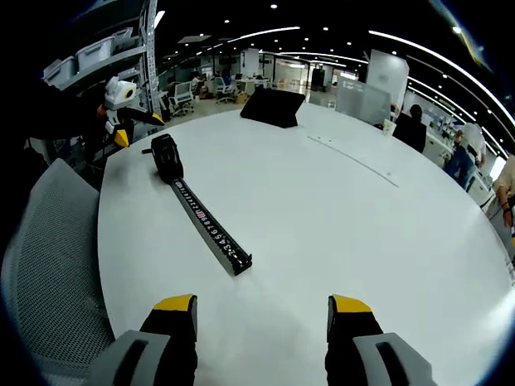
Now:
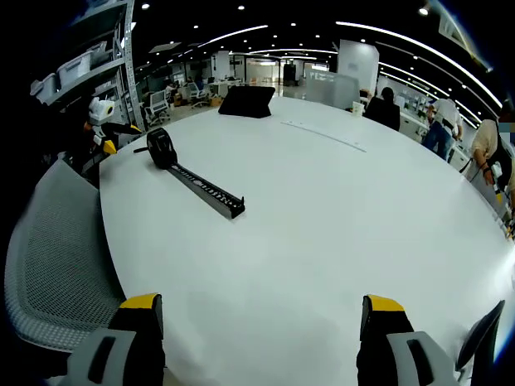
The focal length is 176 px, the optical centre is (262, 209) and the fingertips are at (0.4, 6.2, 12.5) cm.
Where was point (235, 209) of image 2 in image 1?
[239, 266]
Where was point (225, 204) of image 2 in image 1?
[228, 256]
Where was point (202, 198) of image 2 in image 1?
[203, 237]
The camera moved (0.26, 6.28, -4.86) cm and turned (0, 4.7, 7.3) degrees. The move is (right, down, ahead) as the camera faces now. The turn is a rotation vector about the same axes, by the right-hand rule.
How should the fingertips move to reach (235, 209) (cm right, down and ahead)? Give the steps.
In image 1: (239, 266)
Lens distortion: small
Corrected for the turn = (239, 266) rotated by (0, -4.7, -7.3) degrees = (232, 270)
Parallax in y = 270 - 209 = 61 px
Pixels from centre = 270 - 209 = 61 px
Depth = (focal length × move down - pixels from centre × move ahead) / parallax = (176 × 6.28 - 61 × (-4.86)) / 61 = (1105.28 - (-296.46)) / 61 = 1401.74 / 61 = 23.0 cm
Right of the camera = (x - centre x) × depth / focal length = (235 - 262) × 23.0 / 176 = -3.5 cm
Down from the camera = (y - centre y) × depth / focal length = (209 - 209) × 23.0 / 176 = 0.0 cm
Offset = (right, down, depth) - fingertips = (-3.5, 0.0, 23.0) - (0.4, 6.2, 12.5) = (-3.9, -6.2, 10.5) cm
Would the fingertips close on that exact spot? no
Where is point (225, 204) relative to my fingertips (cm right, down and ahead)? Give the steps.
In image 1: (228, 256)
Lens distortion: small
Corrected for the turn = (228, 256) rotated by (0, -4.7, -7.3) degrees = (219, 262)
Parallax in y = 262 - 204 = 58 px
Pixels from centre = 262 - 209 = 53 px
Depth = (focal length × move down - pixels from centre × move ahead) / parallax = (176 × 6.28 - 53 × (-4.86)) / 58 = (1105.28 - (-257.58)) / 58 = 1362.86 / 58 = 23.5 cm
Right of the camera = (x - centre x) × depth / focal length = (225 - 262) × 23.5 / 176 = -4.9 cm
Down from the camera = (y - centre y) × depth / focal length = (204 - 209) × 23.5 / 176 = -0.7 cm
Offset = (right, down, depth) - fingertips = (-4.9, -0.7, 23.5) - (0.4, 6.2, 12.5) = (-5.3, -6.9, 11.0) cm
Would the fingertips close on that exact spot? no
